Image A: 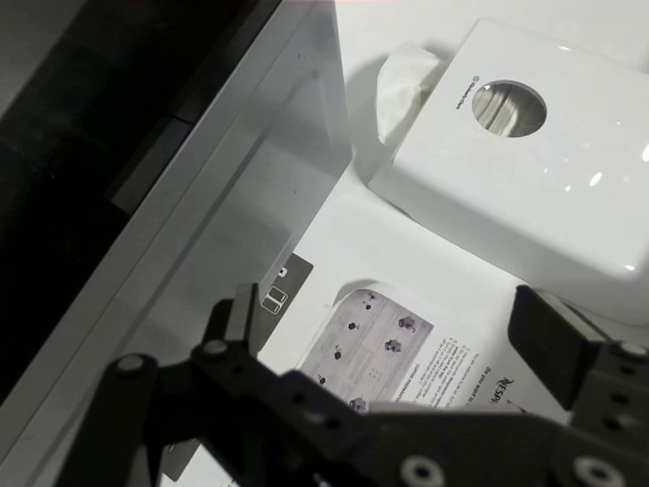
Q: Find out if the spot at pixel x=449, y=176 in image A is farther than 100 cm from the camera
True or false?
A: False
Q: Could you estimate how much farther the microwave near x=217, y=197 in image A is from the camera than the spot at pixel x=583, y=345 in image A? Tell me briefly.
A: By about 15.1 cm.
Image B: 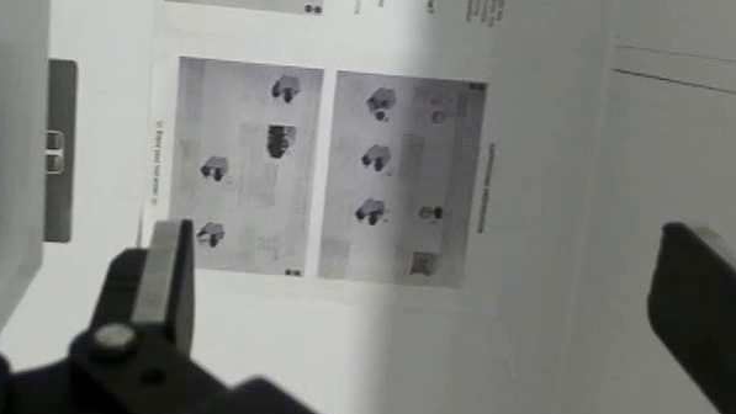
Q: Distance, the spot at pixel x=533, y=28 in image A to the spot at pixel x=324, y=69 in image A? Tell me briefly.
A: roughly 53.3 cm
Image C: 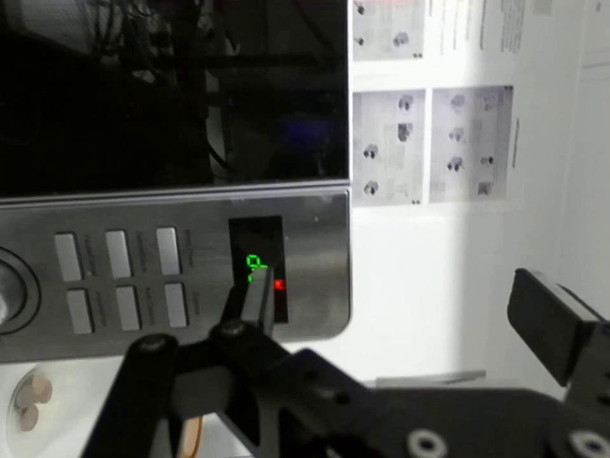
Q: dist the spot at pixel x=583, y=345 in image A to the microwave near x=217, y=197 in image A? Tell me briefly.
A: ~20.7 cm
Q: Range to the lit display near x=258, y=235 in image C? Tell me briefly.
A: Around 21.1 cm.
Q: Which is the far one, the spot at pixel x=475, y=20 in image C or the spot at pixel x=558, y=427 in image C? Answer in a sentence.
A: The spot at pixel x=475, y=20 in image C is further.
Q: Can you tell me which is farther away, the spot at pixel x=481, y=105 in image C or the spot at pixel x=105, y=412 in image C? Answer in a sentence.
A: I'd go with the spot at pixel x=481, y=105 in image C.
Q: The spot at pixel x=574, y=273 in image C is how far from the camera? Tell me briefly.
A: 70.9 cm or so.
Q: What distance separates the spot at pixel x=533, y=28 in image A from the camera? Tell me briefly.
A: Depth: 72.8 cm.
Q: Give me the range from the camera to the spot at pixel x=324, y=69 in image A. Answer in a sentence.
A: It's roughly 33.1 cm from the lens.
